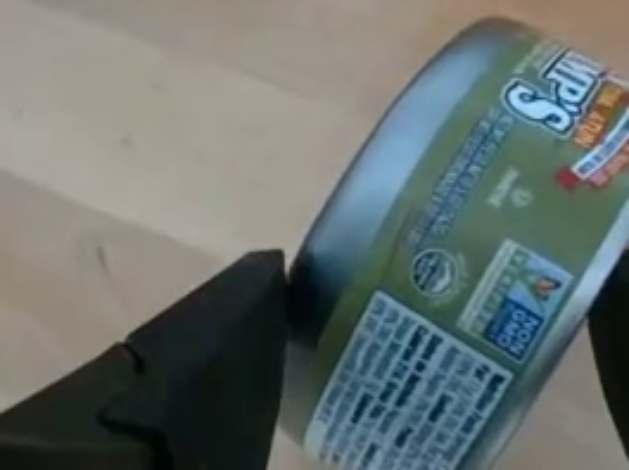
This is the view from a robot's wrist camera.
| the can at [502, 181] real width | 4 cm |
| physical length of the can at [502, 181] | 7 cm |
